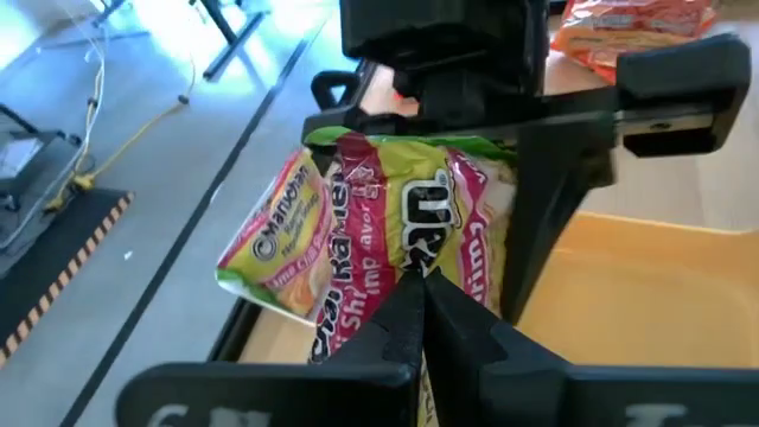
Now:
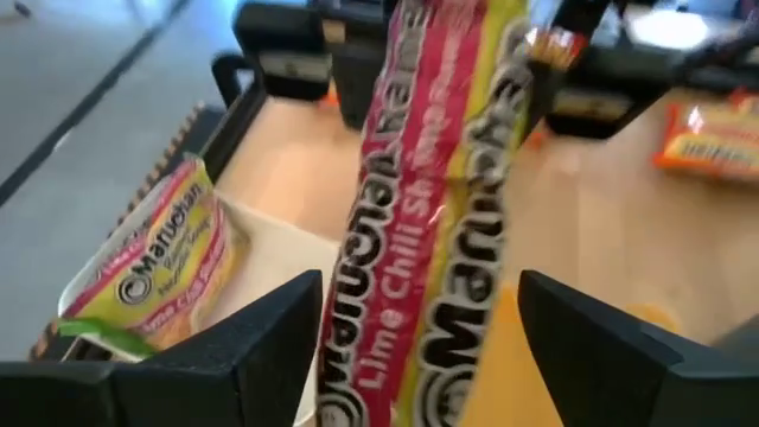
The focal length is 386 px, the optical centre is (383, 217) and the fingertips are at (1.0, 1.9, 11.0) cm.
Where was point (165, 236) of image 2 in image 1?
[283, 207]
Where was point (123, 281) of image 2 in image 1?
[256, 241]
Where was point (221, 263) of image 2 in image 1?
[329, 235]
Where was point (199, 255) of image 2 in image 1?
[312, 227]
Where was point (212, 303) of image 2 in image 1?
[327, 270]
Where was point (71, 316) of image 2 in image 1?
[223, 267]
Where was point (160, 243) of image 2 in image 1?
[280, 212]
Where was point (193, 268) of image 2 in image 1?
[308, 237]
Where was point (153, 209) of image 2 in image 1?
[273, 189]
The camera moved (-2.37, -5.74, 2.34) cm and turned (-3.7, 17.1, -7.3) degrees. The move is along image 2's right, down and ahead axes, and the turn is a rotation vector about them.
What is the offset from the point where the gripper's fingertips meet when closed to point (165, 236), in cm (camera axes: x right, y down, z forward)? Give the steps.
Match in image 1: (283, 207)
Lens distortion: small
With the camera's turn undone = (283, 207) rotated by (3.7, -17.1, 7.3) degrees = (149, 156)
Shift in y = 156 - 236 = -80 px
Pixels from centre = 156 - 217 = -61 px
Depth = (focal length · move down - pixels from centre · move ahead) / shift = (386 · (-5.74) - (-61) · 2.34) / (-80) = (-2215.64 - (-142.74)) / (-80) = -2072.9 / (-80) = 25.9 cm
Right of the camera = (x - centre x) · depth / focal length = (165 - 383) · 25.9 / 386 = -14.6 cm
Down from the camera = (y - centre y) · depth / focal length = (236 - 217) · 25.9 / 386 = 1.3 cm
Offset = (right, down, depth) - fingertips = (-14.6, 1.3, 25.9) - (1.0, 1.9, 11.0) = (-15.6, -0.6, 14.9) cm
Between the fingers? no
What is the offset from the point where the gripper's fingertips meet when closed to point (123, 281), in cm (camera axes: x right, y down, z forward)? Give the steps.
Match in image 1: (256, 241)
Lens distortion: small
With the camera's turn undone = (256, 241) rotated by (3.7, -17.1, 7.3) degrees = (109, 191)
Shift in y = 191 - 281 = -90 px
Pixels from centre = 191 - 217 = -26 px
Depth = (focal length · move down - pixels from centre · move ahead) / shift = (386 · (-5.74) - (-26) · 2.34) / (-90) = (-2215.64 - (-60.84)) / (-90) = -2154.8 / (-90) = 23.9 cm
Right of the camera = (x - centre x) · depth / focal length = (123 - 383) · 23.9 / 386 = -16.1 cm
Down from the camera = (y - centre y) · depth / focal length = (281 - 217) · 23.9 / 386 = 4.0 cm
Offset = (right, down, depth) - fingertips = (-16.1, 4.0, 23.9) - (1.0, 1.9, 11.0) = (-17.1, 2.1, 12.9) cm
Between the fingers? no
